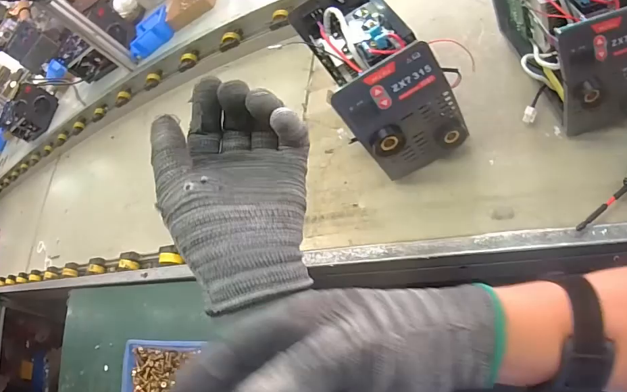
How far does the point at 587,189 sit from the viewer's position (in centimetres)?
39.3

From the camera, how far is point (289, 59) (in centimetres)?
84.4

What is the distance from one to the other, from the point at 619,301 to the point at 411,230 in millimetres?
305

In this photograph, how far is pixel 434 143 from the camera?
0.475 m

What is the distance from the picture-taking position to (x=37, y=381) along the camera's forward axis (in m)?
1.365

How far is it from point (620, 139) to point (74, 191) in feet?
4.599

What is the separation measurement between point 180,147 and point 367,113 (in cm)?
21.8

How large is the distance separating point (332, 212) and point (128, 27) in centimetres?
104.7

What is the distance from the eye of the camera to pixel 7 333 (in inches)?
78.71

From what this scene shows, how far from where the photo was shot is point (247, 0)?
98.2cm

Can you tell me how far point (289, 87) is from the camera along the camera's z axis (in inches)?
32.17

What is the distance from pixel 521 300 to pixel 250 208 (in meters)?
0.162

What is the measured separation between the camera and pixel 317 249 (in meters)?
0.538

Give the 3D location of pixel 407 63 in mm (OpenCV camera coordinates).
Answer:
(90, -134, 392)

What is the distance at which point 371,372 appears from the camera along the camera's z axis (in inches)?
6.86

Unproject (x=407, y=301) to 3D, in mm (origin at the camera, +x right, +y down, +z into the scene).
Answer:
(47, 53, 201)

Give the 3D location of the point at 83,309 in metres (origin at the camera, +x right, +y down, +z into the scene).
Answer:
(-0.499, 0.219, 0.763)
